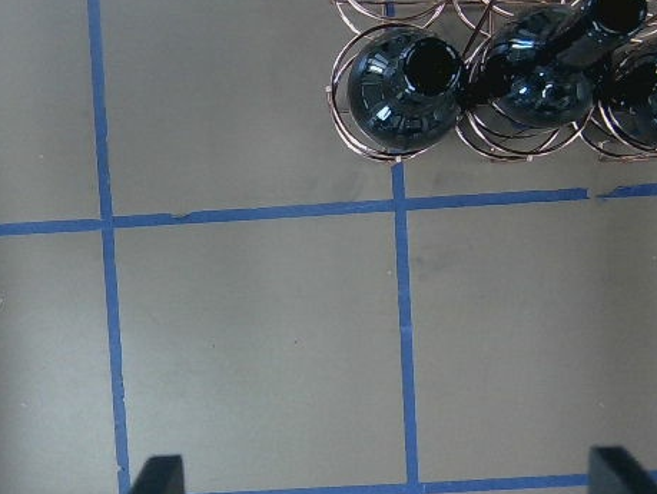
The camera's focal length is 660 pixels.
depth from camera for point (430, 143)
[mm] 388
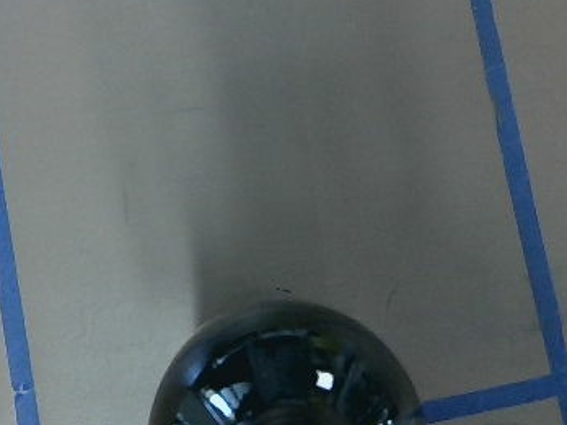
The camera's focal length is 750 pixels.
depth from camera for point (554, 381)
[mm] 355
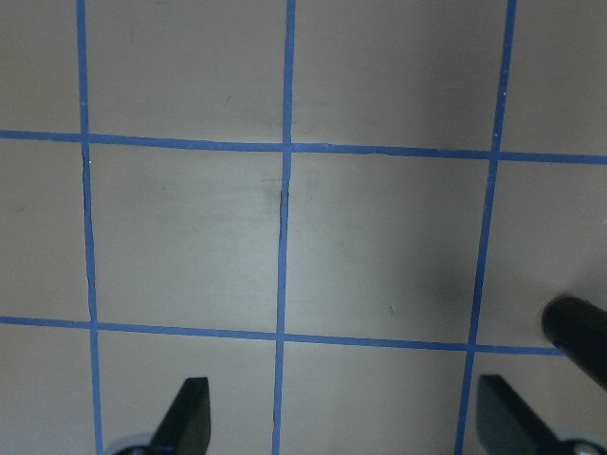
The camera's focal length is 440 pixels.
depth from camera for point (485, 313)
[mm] 543
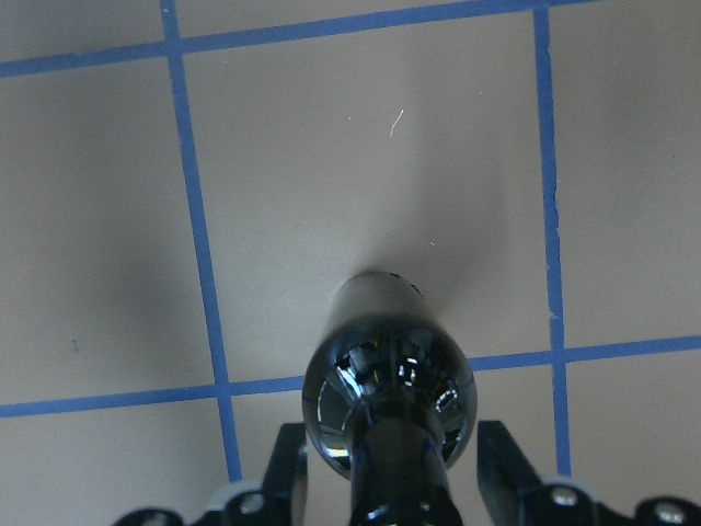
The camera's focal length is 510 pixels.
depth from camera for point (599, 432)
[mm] 365
